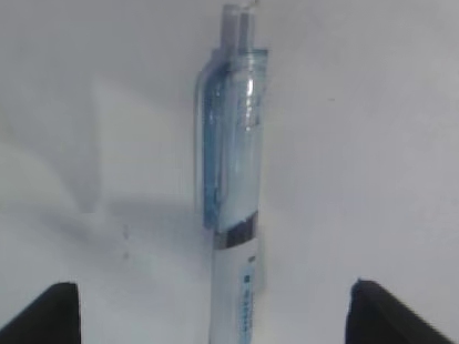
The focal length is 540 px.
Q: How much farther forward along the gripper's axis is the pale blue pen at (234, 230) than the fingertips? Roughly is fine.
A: Close to 1 inch.
